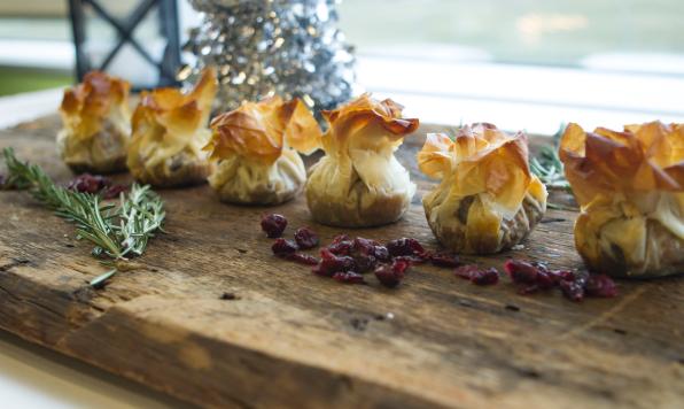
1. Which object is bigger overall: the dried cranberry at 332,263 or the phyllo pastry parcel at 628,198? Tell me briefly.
In real life, the phyllo pastry parcel.
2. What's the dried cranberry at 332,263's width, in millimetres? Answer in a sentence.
That'd be about 10 mm.
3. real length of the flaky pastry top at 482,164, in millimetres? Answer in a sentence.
It's about 57 mm long.
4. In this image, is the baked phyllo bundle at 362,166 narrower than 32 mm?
no
